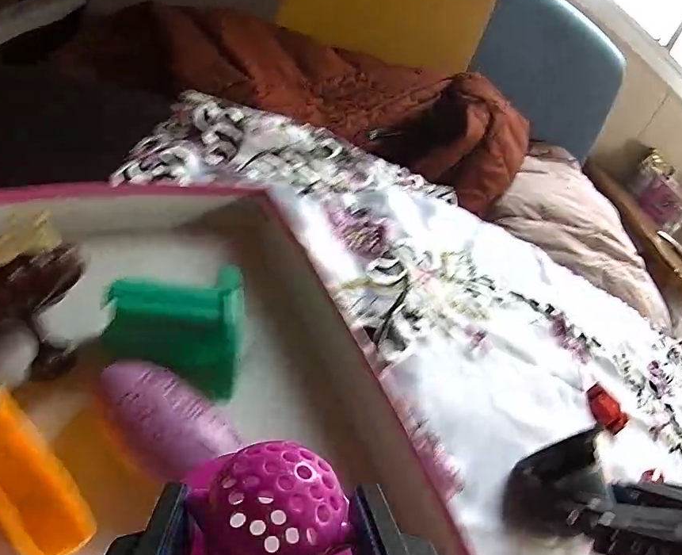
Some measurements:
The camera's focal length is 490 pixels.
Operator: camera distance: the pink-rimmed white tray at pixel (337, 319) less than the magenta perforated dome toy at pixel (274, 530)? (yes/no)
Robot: No.
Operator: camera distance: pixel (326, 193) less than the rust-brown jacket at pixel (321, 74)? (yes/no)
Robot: Yes.
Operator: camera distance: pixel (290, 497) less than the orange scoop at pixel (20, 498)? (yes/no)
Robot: Yes.
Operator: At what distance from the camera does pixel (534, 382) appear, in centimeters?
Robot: The camera is 35.1 cm from pixel (534, 382).
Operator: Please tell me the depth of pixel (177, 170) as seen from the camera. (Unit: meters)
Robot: Its depth is about 0.339 m.
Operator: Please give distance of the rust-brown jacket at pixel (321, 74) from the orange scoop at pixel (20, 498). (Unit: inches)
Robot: Estimated: 28.9 in.
